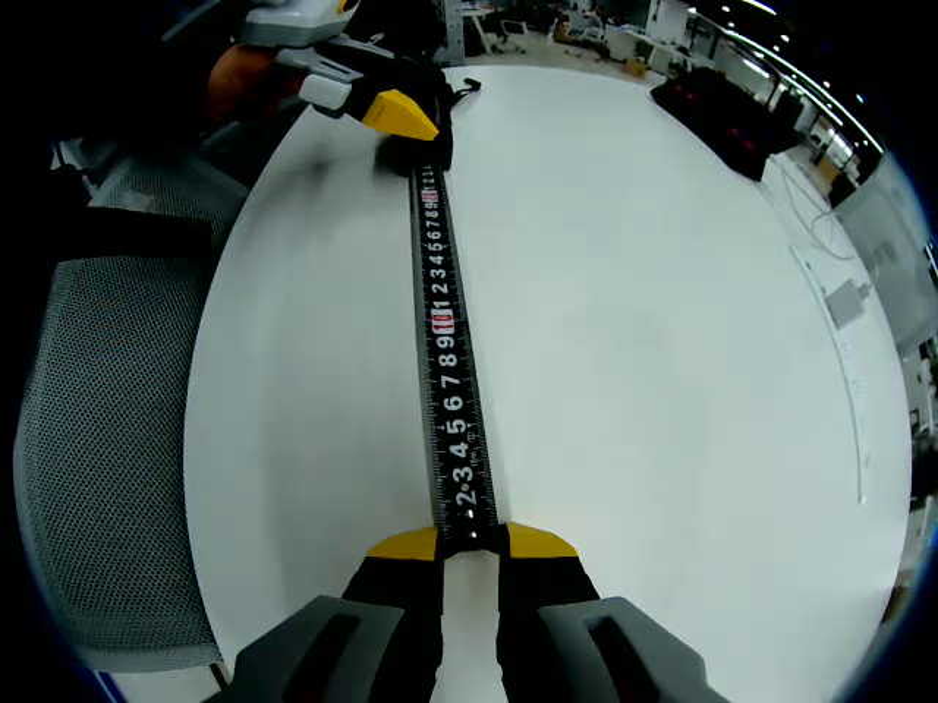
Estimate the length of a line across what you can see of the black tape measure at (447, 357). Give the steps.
Actual size ≈ 2.1 cm
Edges: (421, 361), (471, 355)
Size in the image = √((471 − 421)² + (361 − 355)²) = 50 px
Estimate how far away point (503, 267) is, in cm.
16.6
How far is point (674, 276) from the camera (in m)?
0.16
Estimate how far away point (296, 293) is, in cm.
16.9
